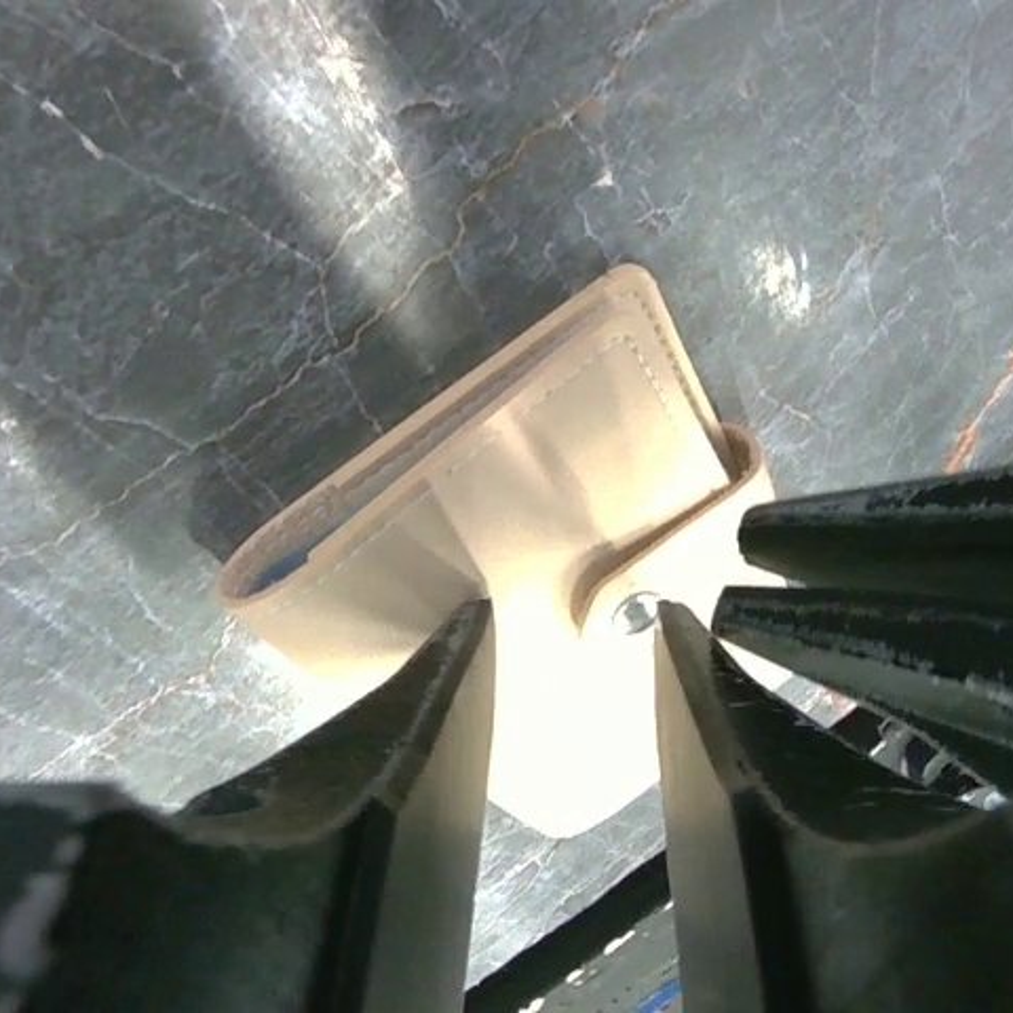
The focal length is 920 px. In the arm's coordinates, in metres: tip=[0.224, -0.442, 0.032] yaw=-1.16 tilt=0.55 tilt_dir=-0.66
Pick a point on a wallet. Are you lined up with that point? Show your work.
Wallet: pixel (553, 494)
Where the gripper would land: (554, 599)
Error right in the picture ≈ 0.000 m
Error up in the picture ≈ 0.022 m
Picture right, in the arm's axes = (cos(yaw), sin(yaw)) = (cos(-1.16), sin(-1.16)) = (0.399, -0.917)
Picture up, in the arm's axes = (-sin(yaw), cos(yaw)) = (0.917, 0.399)
Move = error right × picture right + error up × picture up = 0.000 × (0.399, -0.917) + 0.022 × (0.917, 0.399) = (0.020, 0.009) m
New position = tip + move = (0.224, -0.442) + (0.020, 0.009) = (0.244, -0.433) m
Length of the move = √(0.020² + 0.009²) = 0.022 m
Lined up (within 0.02 m)? 0.022 ≥ 0.02, so no
